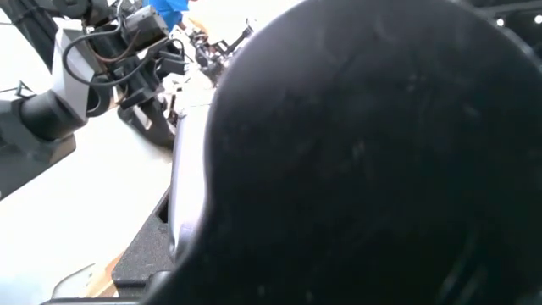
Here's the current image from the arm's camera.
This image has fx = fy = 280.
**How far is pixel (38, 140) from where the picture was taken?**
approximately 47.4 cm

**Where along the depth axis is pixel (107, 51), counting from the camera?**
approximately 43.6 cm

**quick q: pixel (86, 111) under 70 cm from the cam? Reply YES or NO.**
YES

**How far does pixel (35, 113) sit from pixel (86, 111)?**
approximately 8.4 cm

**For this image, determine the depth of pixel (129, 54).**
approximately 44.9 cm

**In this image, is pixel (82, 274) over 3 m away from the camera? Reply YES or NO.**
NO

